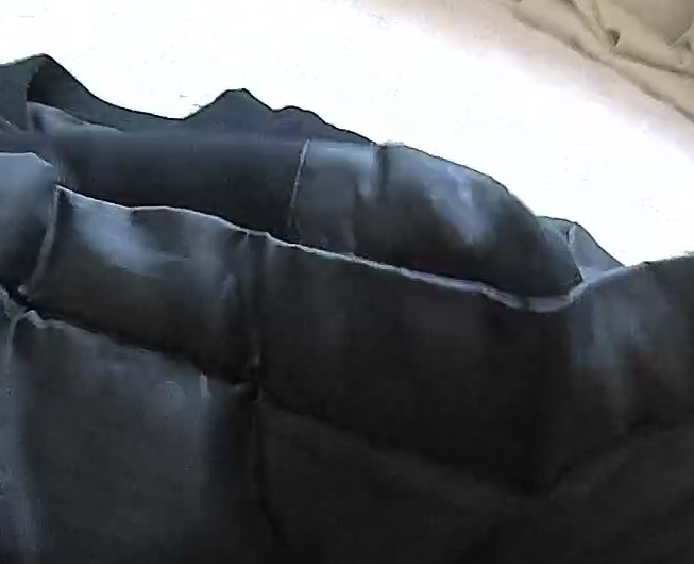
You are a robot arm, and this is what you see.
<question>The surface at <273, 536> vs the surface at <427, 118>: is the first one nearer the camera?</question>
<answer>Yes</answer>
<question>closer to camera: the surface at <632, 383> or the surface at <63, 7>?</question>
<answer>The surface at <632, 383></answer>
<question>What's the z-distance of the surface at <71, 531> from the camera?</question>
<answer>90 mm</answer>
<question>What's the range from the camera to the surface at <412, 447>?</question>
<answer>102 mm</answer>
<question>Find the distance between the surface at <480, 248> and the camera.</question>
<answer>112 mm</answer>
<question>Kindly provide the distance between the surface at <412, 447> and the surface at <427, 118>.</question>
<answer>298 mm</answer>
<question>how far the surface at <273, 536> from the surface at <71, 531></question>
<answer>33 mm</answer>
